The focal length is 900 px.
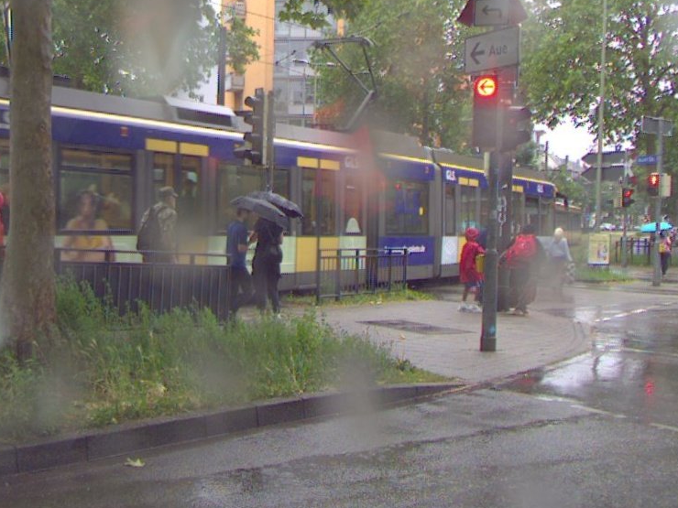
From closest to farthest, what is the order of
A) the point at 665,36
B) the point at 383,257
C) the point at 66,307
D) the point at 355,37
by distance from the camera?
the point at 66,307, the point at 383,257, the point at 665,36, the point at 355,37

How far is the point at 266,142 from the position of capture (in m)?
14.4

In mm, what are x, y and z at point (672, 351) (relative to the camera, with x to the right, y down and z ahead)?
(3719, 1057, 11543)

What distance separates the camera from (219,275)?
11166mm

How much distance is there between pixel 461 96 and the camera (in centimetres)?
1130

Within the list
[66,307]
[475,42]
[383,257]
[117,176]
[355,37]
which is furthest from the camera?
[355,37]

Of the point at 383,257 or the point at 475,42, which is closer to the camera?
the point at 475,42

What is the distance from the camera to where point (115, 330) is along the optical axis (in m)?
7.44

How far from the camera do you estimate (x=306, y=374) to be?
26.6 feet

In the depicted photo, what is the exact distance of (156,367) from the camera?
708cm

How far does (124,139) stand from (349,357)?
19.8 ft

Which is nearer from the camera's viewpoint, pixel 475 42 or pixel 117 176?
pixel 475 42

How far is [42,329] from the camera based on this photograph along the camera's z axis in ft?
21.8

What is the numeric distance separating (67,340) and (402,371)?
10.3 feet

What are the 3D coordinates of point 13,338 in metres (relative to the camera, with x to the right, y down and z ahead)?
(-2.46, 0.63, 6.57)

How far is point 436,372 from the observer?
8.87 metres

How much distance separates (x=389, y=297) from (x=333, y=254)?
50.8 inches

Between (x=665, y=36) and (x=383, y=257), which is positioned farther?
(x=665, y=36)

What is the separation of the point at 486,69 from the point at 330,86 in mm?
44783

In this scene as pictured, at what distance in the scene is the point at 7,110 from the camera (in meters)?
6.65

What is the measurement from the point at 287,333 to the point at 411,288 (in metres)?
10.6

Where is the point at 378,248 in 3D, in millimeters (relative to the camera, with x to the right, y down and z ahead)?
(737, -109, 19041)

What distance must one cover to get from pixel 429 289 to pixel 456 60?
8995 millimetres
